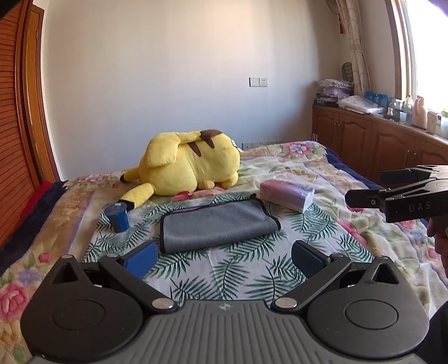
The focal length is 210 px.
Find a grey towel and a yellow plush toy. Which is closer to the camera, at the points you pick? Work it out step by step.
Grey towel: at (220, 224), depth ≈ 52.9 cm
Yellow plush toy: at (178, 162), depth ≈ 70.7 cm
Compare the depths: 52.9 < 70.7
Answer: grey towel
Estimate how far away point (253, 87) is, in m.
1.619
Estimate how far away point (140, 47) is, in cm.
124.7
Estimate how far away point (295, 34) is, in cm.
143.8
